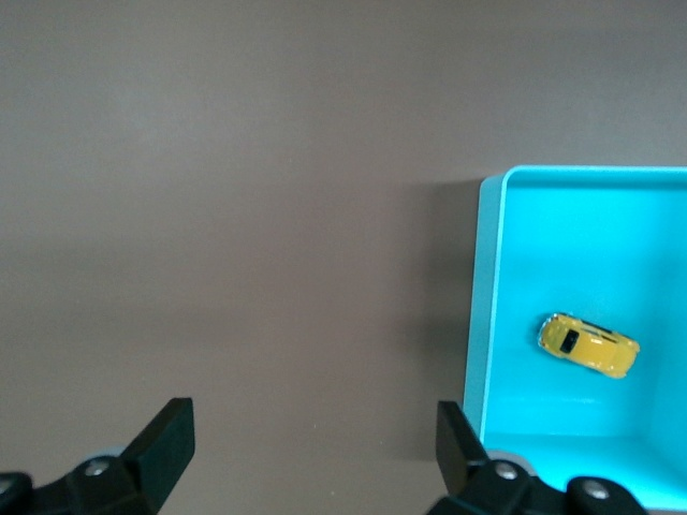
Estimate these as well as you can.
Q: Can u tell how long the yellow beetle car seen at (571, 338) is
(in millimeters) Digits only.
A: 101
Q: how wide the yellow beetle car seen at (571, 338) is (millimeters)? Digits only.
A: 44
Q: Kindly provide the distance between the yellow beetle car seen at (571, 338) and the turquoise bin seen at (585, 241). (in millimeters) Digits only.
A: 105
